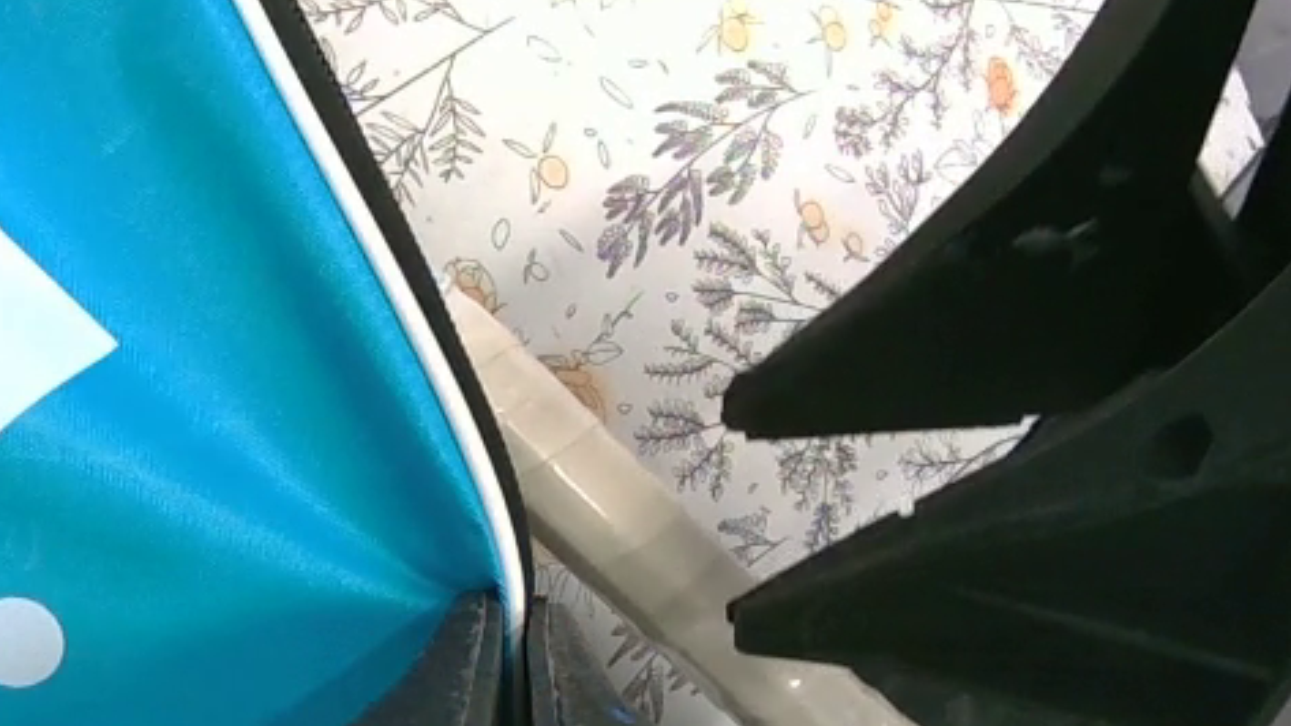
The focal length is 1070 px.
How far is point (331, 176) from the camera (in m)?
0.134
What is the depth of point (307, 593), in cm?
13.9
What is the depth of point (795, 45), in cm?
34.0
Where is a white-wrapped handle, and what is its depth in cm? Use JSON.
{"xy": [607, 517], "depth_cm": 20.6}
